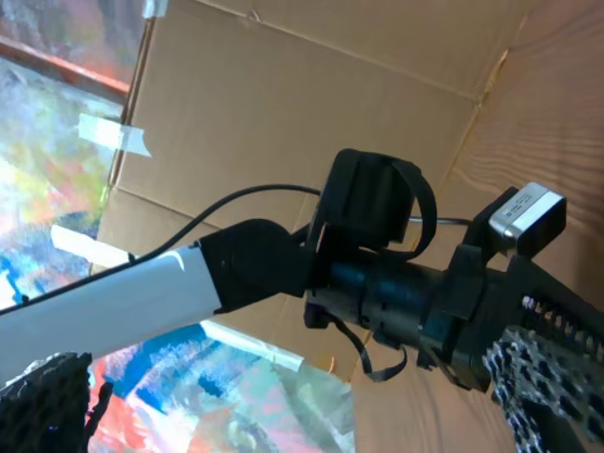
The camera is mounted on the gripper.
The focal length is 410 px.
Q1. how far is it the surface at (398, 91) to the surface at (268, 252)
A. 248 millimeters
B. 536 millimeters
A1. B

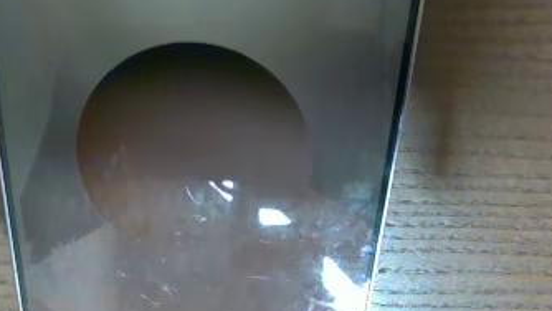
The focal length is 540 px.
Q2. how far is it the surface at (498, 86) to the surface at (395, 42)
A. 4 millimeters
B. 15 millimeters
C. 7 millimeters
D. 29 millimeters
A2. D

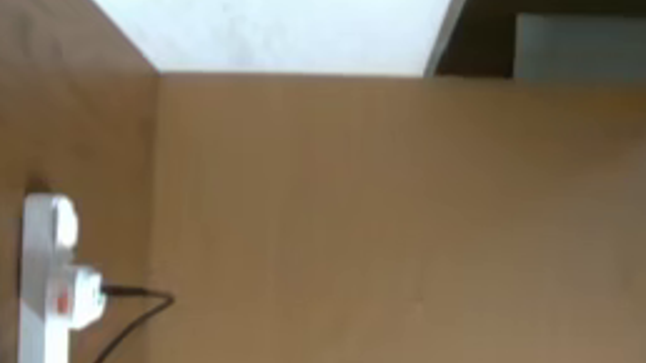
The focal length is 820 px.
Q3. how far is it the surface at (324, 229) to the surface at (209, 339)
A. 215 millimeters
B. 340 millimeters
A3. A

